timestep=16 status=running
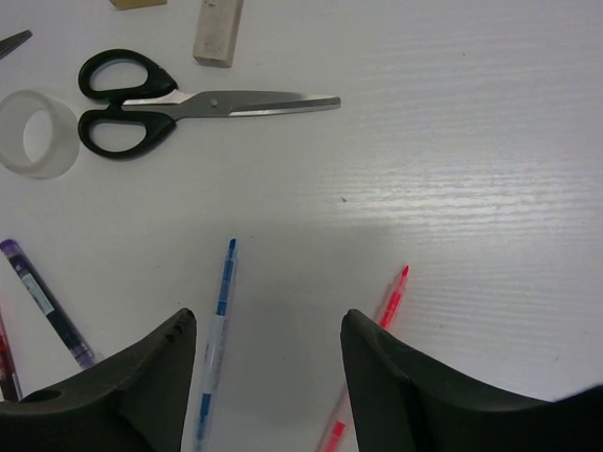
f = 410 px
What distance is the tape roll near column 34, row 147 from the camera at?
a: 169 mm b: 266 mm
b
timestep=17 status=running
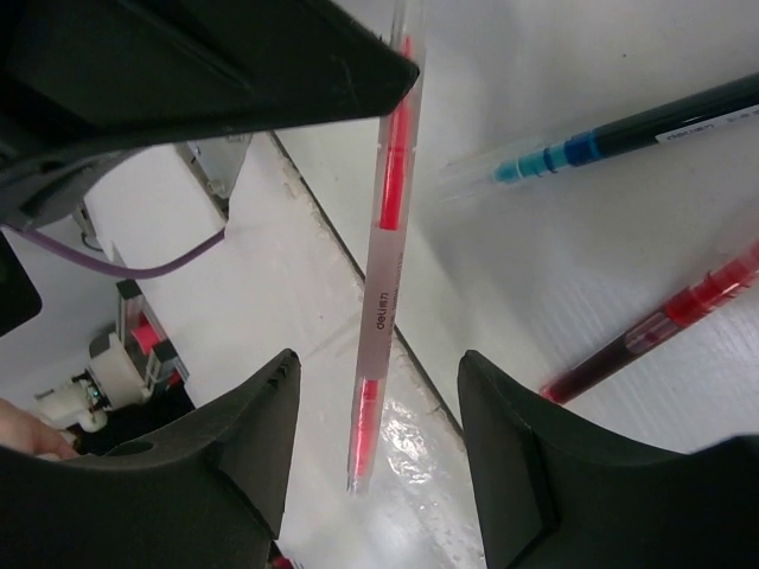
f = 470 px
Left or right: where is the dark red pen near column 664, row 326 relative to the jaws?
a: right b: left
a
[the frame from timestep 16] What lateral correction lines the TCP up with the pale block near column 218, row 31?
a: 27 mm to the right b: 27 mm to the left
b
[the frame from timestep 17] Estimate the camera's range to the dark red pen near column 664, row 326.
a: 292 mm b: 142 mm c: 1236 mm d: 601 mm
b
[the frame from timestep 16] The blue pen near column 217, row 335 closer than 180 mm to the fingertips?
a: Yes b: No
a
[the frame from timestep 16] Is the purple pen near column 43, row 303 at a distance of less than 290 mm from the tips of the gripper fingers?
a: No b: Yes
b
